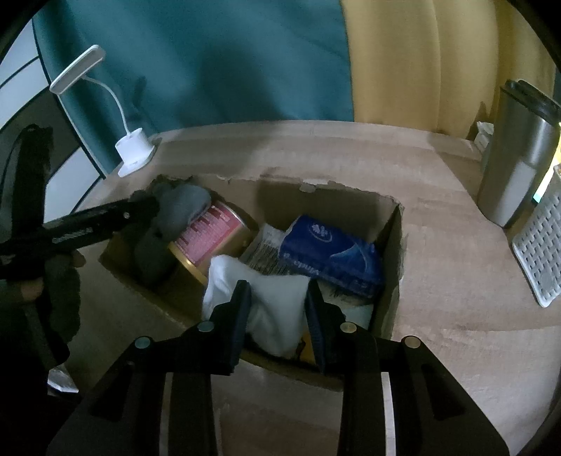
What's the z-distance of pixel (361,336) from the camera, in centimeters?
6.9 centimeters or so.

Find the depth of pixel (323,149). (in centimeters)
31.3 centimeters.

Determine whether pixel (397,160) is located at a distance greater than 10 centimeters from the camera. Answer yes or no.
yes

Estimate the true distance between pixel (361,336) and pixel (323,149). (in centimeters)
My estimate is 29.7 centimeters.

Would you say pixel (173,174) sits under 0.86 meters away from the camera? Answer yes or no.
yes

